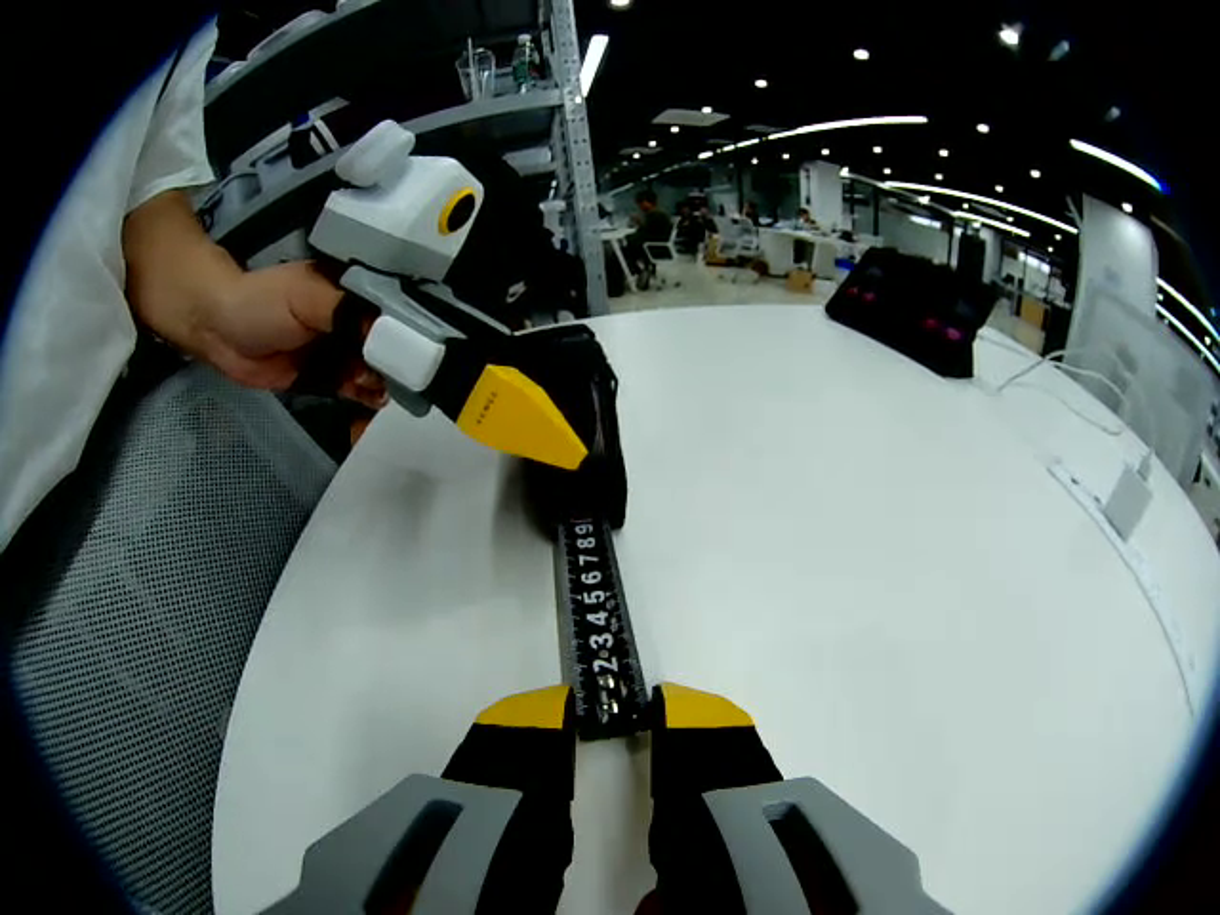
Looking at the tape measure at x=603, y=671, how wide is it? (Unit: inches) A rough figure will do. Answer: About 1 in.
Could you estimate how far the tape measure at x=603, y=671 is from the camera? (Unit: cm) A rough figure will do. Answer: Looks like 11 cm.
